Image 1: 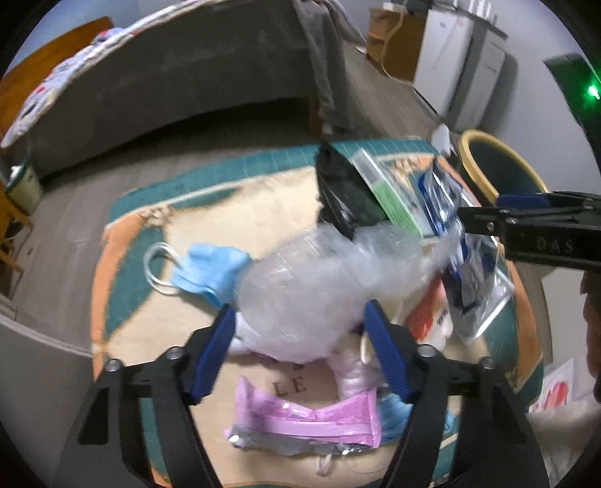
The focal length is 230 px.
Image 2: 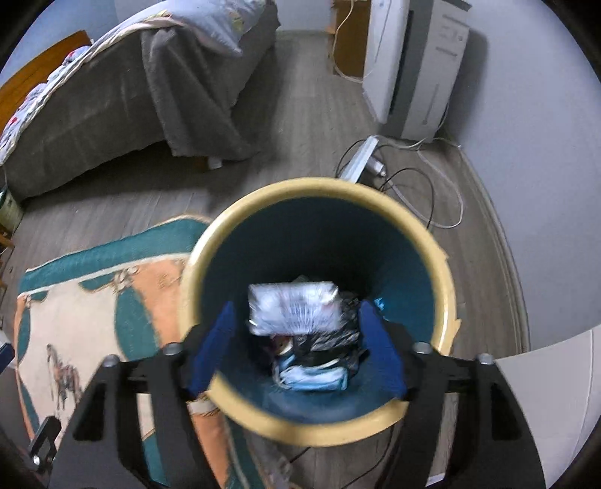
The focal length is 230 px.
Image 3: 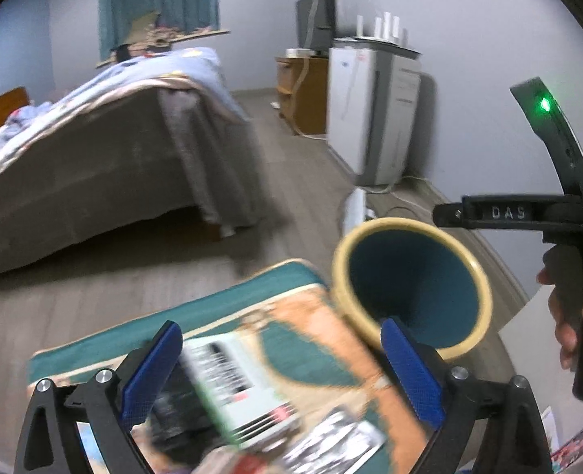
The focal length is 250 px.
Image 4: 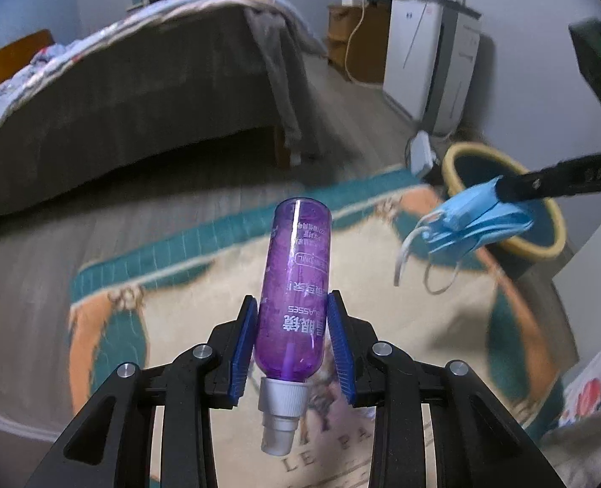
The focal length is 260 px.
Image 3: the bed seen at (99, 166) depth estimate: 50.1cm.
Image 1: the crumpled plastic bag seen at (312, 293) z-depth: 10.6cm.
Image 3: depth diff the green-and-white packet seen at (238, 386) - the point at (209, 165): -36.2cm.
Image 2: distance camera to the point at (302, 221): 27.3cm.
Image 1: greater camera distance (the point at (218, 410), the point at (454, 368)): The point at (218, 410).
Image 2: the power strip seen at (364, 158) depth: 55.8cm.
